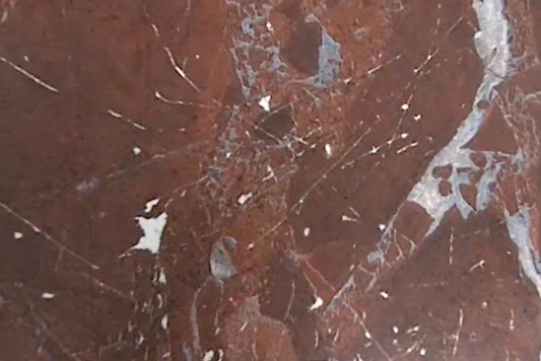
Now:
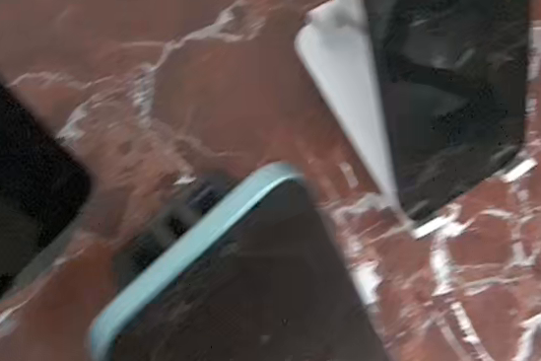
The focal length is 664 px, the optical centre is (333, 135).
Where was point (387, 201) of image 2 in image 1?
out of view
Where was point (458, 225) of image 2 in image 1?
out of view
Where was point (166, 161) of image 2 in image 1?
out of view
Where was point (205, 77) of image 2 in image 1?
out of view
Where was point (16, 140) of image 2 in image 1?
out of view
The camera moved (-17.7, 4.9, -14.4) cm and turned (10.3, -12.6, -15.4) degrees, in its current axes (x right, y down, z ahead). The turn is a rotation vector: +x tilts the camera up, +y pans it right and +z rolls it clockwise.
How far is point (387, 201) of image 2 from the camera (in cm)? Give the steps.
Same point in image 1: out of view, so can't triangulate
Depth by eye ≈ 33.2 cm
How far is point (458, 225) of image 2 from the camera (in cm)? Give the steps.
Same point in image 1: out of view, so can't triangulate
Depth by eye ≈ 33.0 cm
